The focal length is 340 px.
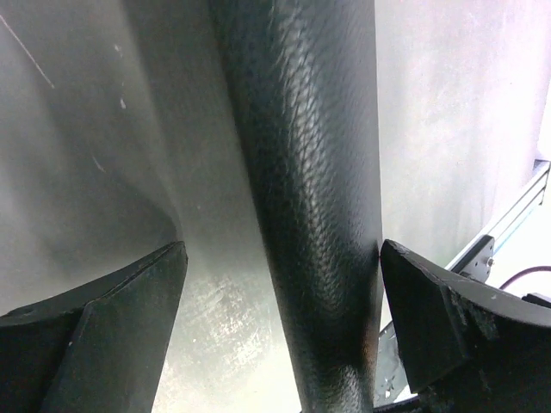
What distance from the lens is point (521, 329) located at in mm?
61

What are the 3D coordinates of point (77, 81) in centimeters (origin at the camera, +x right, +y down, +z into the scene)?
(-6.9, -4.3, 11.3)

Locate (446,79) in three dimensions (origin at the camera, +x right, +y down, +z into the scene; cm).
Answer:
(13.2, -10.2, 26.5)

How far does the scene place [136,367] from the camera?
101 millimetres

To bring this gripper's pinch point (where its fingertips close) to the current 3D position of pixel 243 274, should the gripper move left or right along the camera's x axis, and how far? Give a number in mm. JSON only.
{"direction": "left", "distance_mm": 21}

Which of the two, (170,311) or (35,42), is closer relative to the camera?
(35,42)

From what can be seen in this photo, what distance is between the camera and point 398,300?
0.13 metres

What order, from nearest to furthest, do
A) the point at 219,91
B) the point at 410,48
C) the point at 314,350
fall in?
the point at 314,350, the point at 219,91, the point at 410,48

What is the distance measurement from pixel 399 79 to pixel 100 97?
18.6cm

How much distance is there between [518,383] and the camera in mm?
63

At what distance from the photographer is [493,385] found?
69mm

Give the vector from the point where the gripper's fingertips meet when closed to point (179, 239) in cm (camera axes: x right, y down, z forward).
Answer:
(-4.7, -0.4, 0.5)

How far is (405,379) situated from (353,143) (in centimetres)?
35.4

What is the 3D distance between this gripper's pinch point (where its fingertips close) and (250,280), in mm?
50

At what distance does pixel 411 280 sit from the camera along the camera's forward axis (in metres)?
0.11

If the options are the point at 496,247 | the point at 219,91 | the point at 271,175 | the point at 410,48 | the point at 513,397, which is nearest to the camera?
the point at 513,397

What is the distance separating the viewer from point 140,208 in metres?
0.14

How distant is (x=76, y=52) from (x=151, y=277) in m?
0.08

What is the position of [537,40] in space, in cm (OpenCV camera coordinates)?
(28.0, -18.2, 36.2)

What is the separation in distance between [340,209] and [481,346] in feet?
0.16

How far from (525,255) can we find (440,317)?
62.2cm

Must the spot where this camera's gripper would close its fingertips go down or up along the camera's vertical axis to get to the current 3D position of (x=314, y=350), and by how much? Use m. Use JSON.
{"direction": "down", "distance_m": 0.031}

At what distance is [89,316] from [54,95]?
0.08 meters

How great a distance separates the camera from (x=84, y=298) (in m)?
0.09

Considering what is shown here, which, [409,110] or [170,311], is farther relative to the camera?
[409,110]

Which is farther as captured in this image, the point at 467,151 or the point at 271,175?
the point at 467,151

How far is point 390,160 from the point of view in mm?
246
